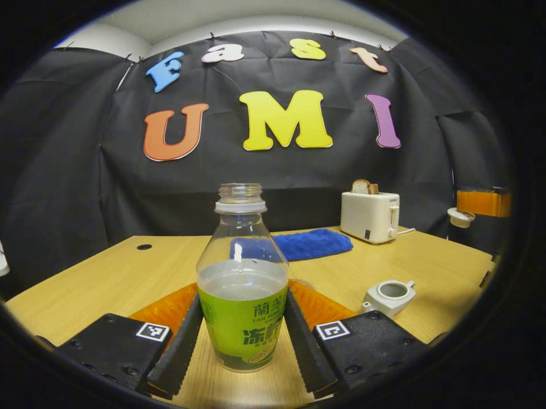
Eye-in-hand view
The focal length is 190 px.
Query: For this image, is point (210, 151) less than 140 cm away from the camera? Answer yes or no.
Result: yes
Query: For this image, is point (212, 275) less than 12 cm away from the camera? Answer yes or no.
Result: yes
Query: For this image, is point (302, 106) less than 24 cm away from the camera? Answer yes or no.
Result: no
